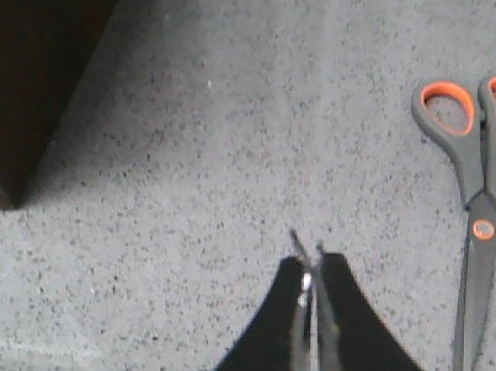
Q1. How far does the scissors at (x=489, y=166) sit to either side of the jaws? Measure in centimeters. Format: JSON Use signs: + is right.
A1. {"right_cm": 10.0}

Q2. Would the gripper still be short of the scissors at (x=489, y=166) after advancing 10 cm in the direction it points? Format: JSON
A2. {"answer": true}

